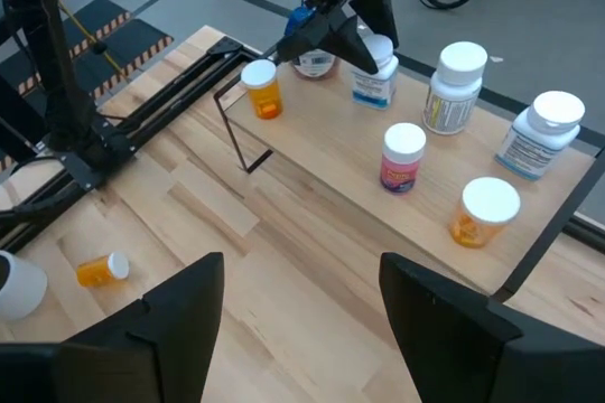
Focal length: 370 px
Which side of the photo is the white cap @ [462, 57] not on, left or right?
left
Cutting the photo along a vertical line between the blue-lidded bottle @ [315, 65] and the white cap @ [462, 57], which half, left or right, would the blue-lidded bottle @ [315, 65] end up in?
left
